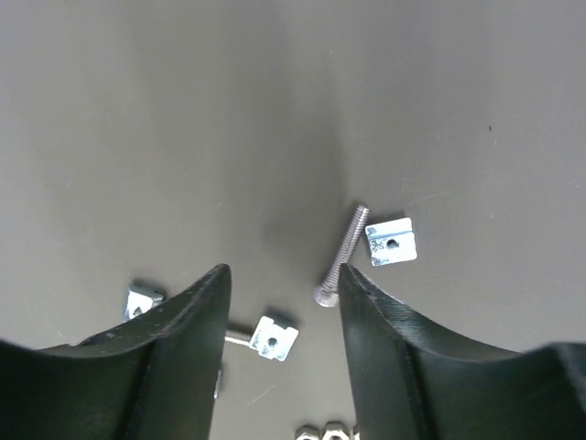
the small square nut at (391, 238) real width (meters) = 0.019
